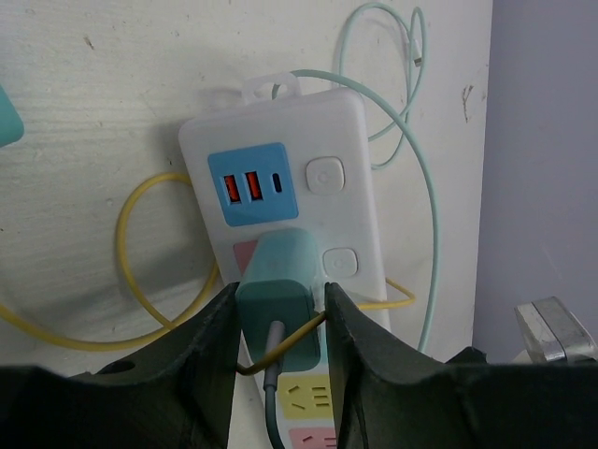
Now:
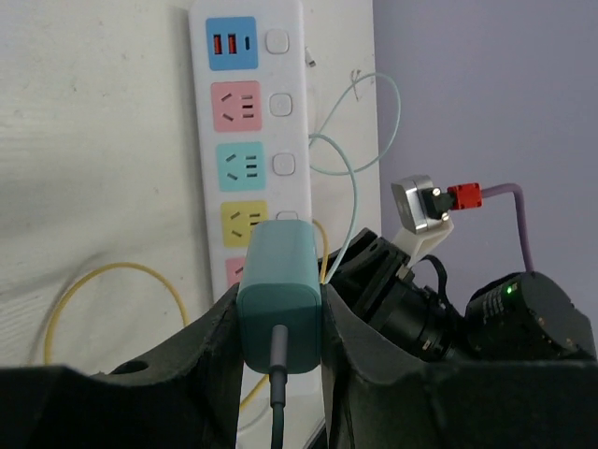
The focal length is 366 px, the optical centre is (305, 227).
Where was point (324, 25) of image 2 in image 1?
[440, 39]
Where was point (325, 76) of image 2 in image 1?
[436, 99]
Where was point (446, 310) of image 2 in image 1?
moved
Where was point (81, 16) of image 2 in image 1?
[179, 73]
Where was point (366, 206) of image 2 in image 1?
[464, 241]
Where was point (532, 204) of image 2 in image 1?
out of view
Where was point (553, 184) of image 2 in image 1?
out of view
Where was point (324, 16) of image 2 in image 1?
[441, 27]
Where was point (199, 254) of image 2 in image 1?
hidden
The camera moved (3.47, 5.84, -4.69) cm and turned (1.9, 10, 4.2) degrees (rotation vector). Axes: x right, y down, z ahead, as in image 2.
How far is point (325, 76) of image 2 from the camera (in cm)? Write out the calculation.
In image 1: (436, 99)
Lens distortion: small
Corrected for the turn = (436, 99) rotated by (-1.9, -10, -4.2) degrees = (358, 111)
Shift in y = 111 - 76 = 35 px
Pixels from centre = 111 - 227 = -116 px
Depth = (focal length · move down - pixels from centre · move ahead) / shift = (366 · 5.84 - (-116) · (-4.69)) / 35 = (2137.44 - 544.04) / 35 = 1593.4 / 35 = 45.5 cm
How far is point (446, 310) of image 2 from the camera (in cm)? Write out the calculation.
In image 1: it moved, so can't triangulate
Estimated depth ≈ 28.7 cm
